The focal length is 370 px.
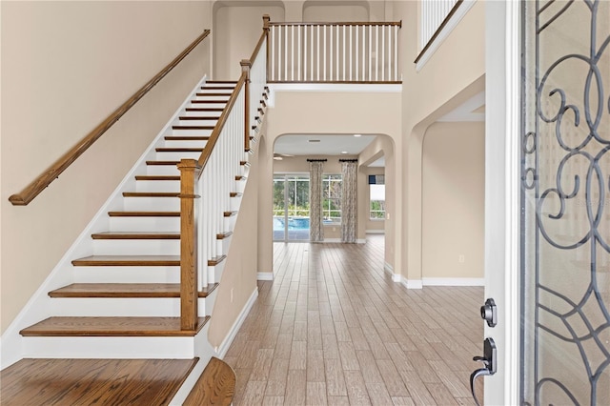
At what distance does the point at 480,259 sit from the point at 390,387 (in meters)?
3.89

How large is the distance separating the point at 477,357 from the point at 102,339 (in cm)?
199

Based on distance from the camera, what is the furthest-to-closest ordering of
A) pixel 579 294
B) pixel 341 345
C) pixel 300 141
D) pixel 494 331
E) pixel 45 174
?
pixel 300 141, pixel 341 345, pixel 45 174, pixel 494 331, pixel 579 294

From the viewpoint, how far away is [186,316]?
2.09 m

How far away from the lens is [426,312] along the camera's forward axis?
174 inches

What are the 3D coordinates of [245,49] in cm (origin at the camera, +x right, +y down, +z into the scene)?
(-131, -339, 809)

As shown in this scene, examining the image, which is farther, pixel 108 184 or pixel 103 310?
pixel 108 184

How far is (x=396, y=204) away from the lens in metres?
6.18

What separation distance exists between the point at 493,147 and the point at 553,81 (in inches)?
8.8

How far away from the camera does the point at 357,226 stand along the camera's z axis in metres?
12.2

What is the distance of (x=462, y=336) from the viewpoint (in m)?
3.60

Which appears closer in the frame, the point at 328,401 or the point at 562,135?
the point at 562,135

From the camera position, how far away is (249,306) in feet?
14.6

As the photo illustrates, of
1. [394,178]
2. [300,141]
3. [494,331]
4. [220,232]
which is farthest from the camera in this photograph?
[300,141]

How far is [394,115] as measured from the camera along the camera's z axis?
608cm

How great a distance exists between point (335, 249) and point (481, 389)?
7996 mm

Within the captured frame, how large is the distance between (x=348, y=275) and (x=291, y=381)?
159 inches

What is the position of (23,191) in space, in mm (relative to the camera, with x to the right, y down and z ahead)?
(-1573, -67, 2051)

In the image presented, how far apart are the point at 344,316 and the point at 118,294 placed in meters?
2.57

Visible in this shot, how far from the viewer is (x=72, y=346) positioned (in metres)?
2.11

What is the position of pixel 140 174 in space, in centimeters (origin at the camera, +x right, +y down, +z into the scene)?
(-170, -29, 379)

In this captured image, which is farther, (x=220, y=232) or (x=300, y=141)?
(x=300, y=141)

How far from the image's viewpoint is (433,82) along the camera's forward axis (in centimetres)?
441
